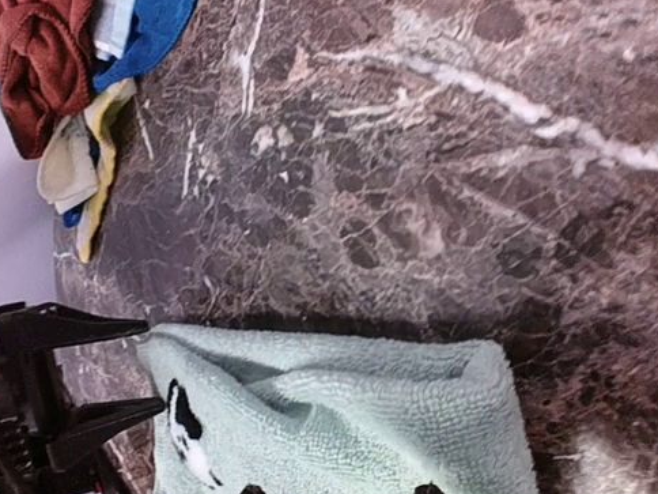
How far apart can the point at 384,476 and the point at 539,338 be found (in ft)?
0.217

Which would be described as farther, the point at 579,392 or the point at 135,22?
the point at 135,22

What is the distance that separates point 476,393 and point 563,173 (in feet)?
0.194

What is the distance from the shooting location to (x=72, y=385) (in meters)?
0.545

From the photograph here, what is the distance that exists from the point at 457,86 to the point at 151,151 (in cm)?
21.9

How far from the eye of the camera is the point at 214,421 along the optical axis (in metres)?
0.201

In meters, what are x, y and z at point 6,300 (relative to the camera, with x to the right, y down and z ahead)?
(-0.466, 0.070, 0.559)

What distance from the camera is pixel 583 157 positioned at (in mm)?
101

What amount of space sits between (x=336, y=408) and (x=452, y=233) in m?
0.066

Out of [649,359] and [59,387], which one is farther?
[59,387]

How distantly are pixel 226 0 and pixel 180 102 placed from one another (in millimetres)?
66

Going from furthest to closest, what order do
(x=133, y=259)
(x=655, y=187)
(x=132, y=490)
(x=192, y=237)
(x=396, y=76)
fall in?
1. (x=132, y=490)
2. (x=133, y=259)
3. (x=192, y=237)
4. (x=396, y=76)
5. (x=655, y=187)

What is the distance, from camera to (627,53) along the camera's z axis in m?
0.090

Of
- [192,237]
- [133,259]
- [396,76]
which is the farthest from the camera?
[133,259]

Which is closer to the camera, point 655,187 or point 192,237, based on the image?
point 655,187

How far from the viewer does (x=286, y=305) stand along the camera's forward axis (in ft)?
0.616

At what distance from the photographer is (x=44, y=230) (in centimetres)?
58.5

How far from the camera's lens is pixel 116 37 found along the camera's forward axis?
275 millimetres

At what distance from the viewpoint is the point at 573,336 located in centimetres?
10.5

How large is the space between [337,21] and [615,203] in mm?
116

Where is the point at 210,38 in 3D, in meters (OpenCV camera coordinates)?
(-0.063, -0.111, 0.226)

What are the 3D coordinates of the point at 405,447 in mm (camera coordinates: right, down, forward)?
(21, 56, 120)

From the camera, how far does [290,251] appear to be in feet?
0.604
